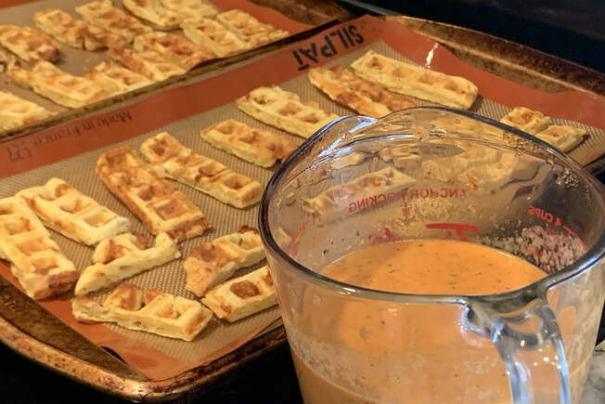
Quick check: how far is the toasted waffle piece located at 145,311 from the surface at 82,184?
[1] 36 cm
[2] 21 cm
2
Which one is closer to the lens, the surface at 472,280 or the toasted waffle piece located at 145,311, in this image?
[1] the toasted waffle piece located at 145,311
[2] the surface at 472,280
2
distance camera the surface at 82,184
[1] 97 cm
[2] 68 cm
1
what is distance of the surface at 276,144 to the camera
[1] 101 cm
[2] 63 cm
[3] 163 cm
1
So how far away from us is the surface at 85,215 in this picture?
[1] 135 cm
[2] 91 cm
2
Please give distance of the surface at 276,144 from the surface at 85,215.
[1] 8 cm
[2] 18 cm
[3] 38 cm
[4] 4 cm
2
